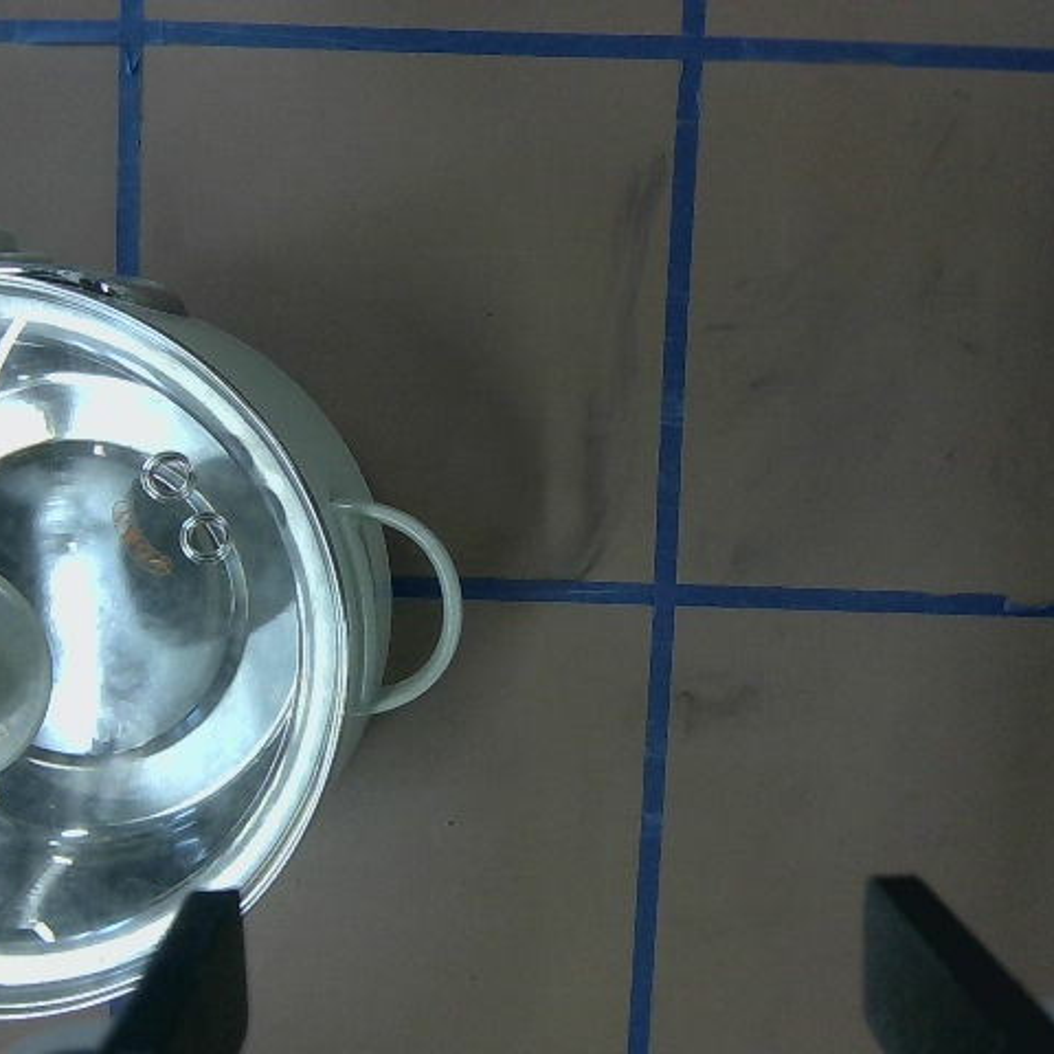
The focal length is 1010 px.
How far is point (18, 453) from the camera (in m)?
0.369
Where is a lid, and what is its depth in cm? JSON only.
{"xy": [183, 747], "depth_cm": 37.8}
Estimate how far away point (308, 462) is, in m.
0.330
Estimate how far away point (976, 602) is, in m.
0.456
